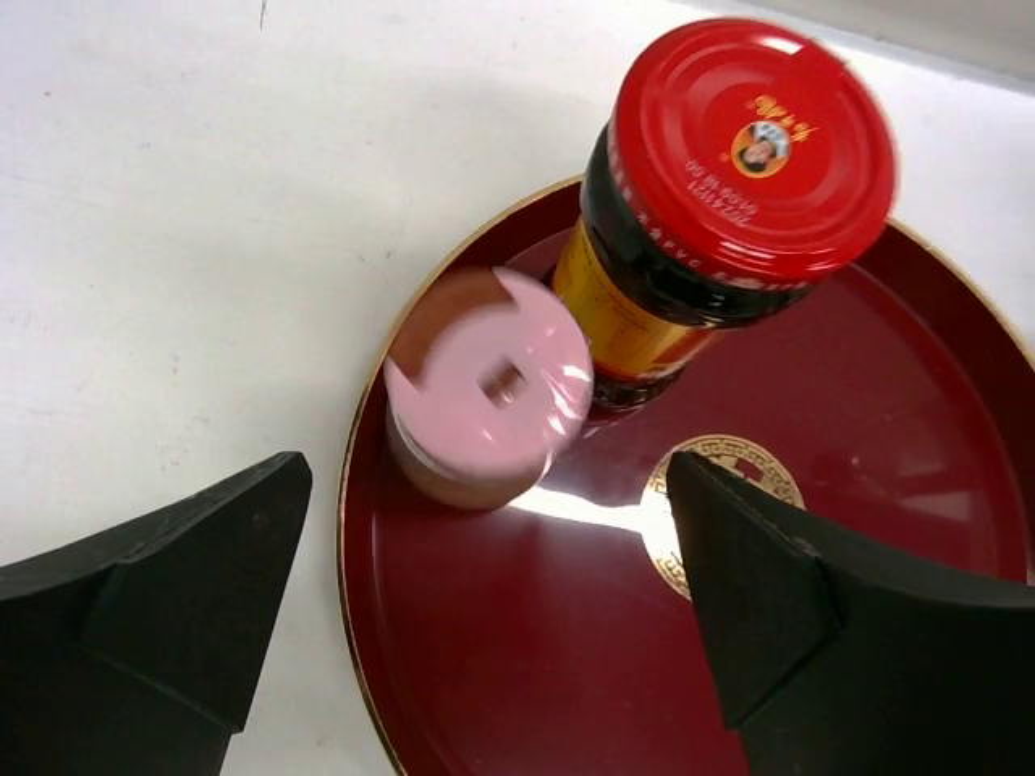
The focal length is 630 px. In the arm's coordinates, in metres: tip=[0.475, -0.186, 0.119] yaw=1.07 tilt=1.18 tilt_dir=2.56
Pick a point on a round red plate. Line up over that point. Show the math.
Round red plate: at (534, 647)
Going straight down, the gripper lands at: (485, 467)
Offset right in the picture ≈ 0.033 m
Offset up in the picture ≈ -0.049 m
Picture right, in the arm's axes = (cos(yaw), sin(yaw)) = (cos(1.07), sin(1.07)) = (0.480, 0.877)
Picture up, in the arm's axes = (-sin(yaw), cos(yaw)) = (-0.877, 0.480)
Move = offset right × picture right + offset up × picture up = 0.033 × (0.480, 0.877) + (-0.049) × (-0.877, 0.480) = (0.059, 0.005) m
Goal = tip + move = (0.475, -0.186) + (0.059, 0.005) = (0.534, -0.181) m
Length of the move = √(0.059² + 0.005²) = 0.059 m
Lined up to begin with (within 0.02 m)? 0.059 ≥ 0.02, so no
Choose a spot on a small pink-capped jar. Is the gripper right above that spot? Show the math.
Small pink-capped jar: at (490, 385)
Going straight down, the gripper lands at: (485, 467)
Offset right in the picture ≈ -0.001 m
Offset up in the picture ≈ 0.017 m
Picture right, in the arm's axes = (cos(yaw), sin(yaw)) = (cos(1.07), sin(1.07)) = (0.480, 0.877)
Picture up, in the arm's axes = (-sin(yaw), cos(yaw)) = (-0.877, 0.480)
Move = offset right × picture right + offset up × picture up = -0.001 × (0.480, 0.877) + 0.017 × (-0.877, 0.480) = (-0.015, 0.007) m
Goal = tip + move = (0.475, -0.186) + (-0.015, 0.007) = (0.460, -0.179) m
Length of the move = √((-0.015)² + 0.007²) = 0.017 m
Lined up (within 0.02 m)? 0.017 < 0.02, so yes
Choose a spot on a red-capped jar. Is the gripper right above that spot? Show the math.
Red-capped jar: at (736, 162)
Going straight down, the gripper lands at: (485, 467)
Offset right in the picture ≈ 0.047 m
Offset up in the picture ≈ 0.059 m
Picture right, in the arm's axes = (cos(yaw), sin(yaw)) = (cos(1.07), sin(1.07)) = (0.480, 0.877)
Picture up, in the arm's axes = (-sin(yaw), cos(yaw)) = (-0.877, 0.480)
Move = offset right × picture right + offset up × picture up = 0.047 × (0.480, 0.877) + 0.059 × (-0.877, 0.480) = (-0.029, 0.070) m
Goal = tip + move = (0.475, -0.186) + (-0.029, 0.070) = (0.446, -0.116) m
Length of the move = √((-0.029)² + 0.070²) = 0.076 m
Lined up (within 0.02 m)? 0.076 ≥ 0.02, so no
